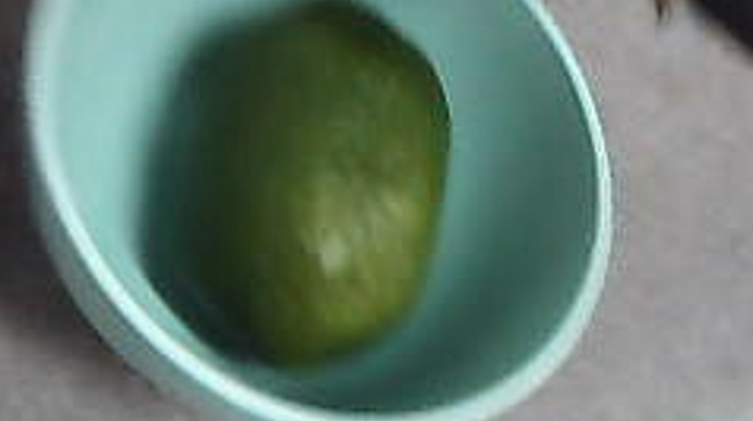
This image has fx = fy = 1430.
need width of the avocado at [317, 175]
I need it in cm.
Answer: Something like 5.2 cm.
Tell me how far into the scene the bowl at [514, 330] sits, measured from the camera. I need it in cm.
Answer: The depth is 31.9 cm.
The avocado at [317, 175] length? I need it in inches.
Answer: It measures roughly 3.0 in.
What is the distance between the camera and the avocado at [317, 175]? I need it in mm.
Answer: Looks like 295 mm.
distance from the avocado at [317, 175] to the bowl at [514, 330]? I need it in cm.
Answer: I'd say 5.6 cm.
